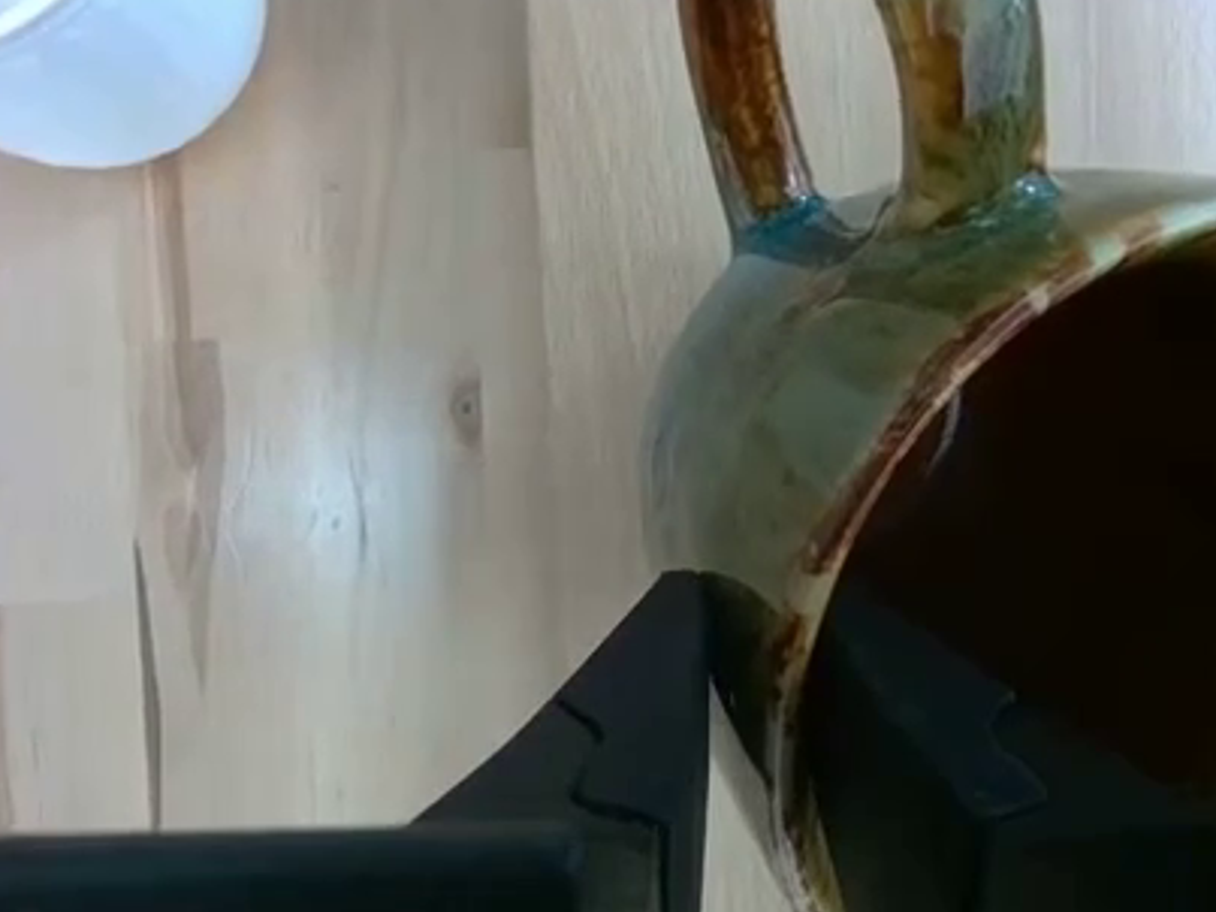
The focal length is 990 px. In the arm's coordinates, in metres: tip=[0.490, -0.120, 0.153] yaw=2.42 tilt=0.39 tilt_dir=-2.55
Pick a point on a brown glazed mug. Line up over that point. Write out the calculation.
Brown glazed mug: pixel (1163, 418)
Going straight down, the gripper lands at: (660, 531)
Error right in the image ≈ 0.062 m
Error up in the image ≈ 0.024 m
Image right, in the arm's axes = (cos(yaw), sin(yaw)) = (cos(2.42), sin(2.42)) = (-0.751, 0.661)
Image up, in the arm's axes = (-sin(yaw), cos(yaw)) = (-0.661, -0.751)
Move = error right × image right + error up × image up = 0.062 × (-0.751, 0.661) + 0.024 × (-0.661, -0.751) = (-0.062, 0.023) m
Target = tip + move = (0.490, -0.120) + (-0.062, 0.023) = (0.428, -0.097) m
Length of the move = √((-0.062)² + 0.023²) = 0.066 m
Lined up already (within 0.02 m)? 0.066 ≥ 0.02, so no
